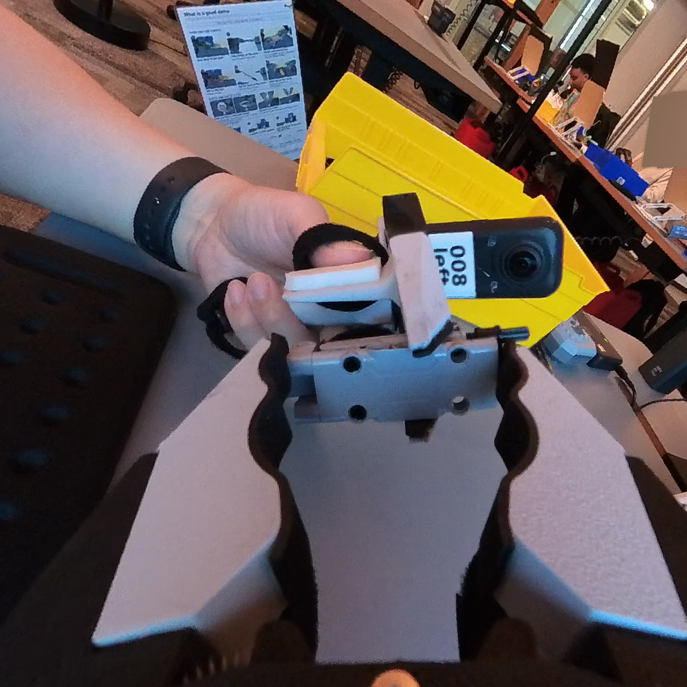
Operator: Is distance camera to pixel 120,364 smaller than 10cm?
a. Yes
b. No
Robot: b
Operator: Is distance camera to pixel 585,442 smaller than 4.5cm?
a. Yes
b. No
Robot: b
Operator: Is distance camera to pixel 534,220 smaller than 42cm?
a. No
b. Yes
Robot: b
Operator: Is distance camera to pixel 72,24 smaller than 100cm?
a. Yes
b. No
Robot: b
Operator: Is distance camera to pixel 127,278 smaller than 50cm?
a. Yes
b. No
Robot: a
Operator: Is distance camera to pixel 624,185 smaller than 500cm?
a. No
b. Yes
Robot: b
